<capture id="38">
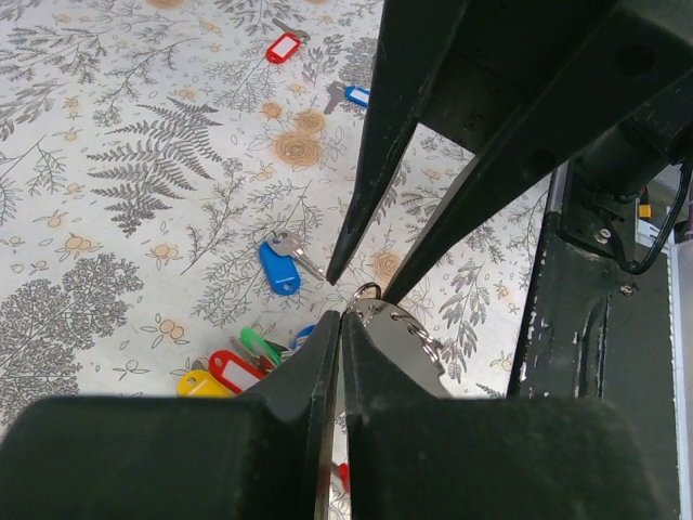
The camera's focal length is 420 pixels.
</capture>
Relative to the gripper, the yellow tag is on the left.
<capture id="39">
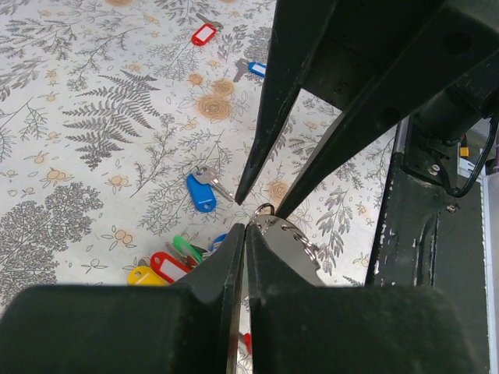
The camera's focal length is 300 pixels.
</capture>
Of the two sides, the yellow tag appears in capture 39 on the left.
